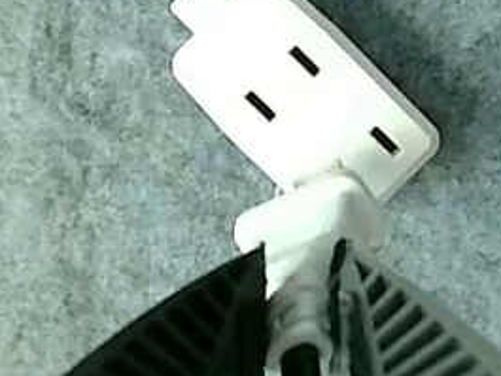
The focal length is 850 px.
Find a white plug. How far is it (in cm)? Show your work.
Pixel: (271, 70)
Endpoints: (236, 145), (345, 35)
Size in the image = sqrt((345 - 236)^2 + (145 - 35)^2) = 155 px
Physical size ≈ 3.0 cm
Depth = focal length * physical size / size in the image = 850 * 3.0 / 155 = 16.5 cm
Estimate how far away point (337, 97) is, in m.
0.161
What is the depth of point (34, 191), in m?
0.201
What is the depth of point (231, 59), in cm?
16.2
